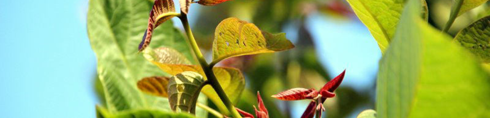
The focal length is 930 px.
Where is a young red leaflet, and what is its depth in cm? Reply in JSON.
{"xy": [295, 94], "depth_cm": 61.7}
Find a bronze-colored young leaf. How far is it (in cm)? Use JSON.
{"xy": [245, 40], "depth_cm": 62.4}
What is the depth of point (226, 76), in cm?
70.2
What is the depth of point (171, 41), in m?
0.790
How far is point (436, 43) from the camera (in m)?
0.418
